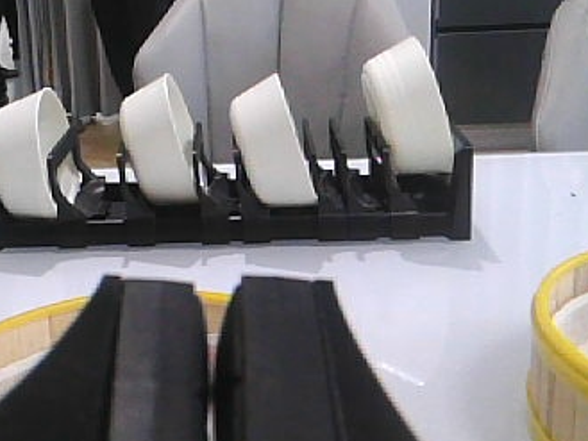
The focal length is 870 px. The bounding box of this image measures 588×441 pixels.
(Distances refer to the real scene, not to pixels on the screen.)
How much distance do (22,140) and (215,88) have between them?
2.907 ft

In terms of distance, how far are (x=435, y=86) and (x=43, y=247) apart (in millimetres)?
345

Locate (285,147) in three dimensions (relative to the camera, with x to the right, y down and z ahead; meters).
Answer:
(-0.007, -0.058, 0.691)

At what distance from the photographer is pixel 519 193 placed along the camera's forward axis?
0.83m

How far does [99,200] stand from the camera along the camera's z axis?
0.77 metres

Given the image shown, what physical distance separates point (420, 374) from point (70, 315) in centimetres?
20.9

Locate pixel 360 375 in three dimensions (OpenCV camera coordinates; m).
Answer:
(0.007, 0.017, 0.098)

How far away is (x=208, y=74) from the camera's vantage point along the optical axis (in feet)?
5.08

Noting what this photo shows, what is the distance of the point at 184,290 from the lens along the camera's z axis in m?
0.11

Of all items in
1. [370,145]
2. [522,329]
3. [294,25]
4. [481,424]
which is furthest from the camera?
[294,25]

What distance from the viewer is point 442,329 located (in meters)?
0.59

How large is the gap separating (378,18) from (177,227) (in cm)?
86.7

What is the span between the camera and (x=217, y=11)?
1.54 metres

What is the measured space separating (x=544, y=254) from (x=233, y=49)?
3.158 feet

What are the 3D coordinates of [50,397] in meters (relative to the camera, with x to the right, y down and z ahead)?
(-0.024, 0.017, 0.087)

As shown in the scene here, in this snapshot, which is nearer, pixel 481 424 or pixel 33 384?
pixel 33 384

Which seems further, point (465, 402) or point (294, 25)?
point (294, 25)

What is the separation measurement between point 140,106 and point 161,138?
3.9 cm

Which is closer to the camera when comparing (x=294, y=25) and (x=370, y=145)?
(x=370, y=145)

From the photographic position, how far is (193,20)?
151.9 centimetres

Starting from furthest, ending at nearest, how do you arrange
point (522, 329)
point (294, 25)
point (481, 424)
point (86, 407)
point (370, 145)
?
point (294, 25) → point (370, 145) → point (522, 329) → point (481, 424) → point (86, 407)

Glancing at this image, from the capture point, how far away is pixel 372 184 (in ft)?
2.60

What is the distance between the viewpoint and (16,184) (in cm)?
69.5
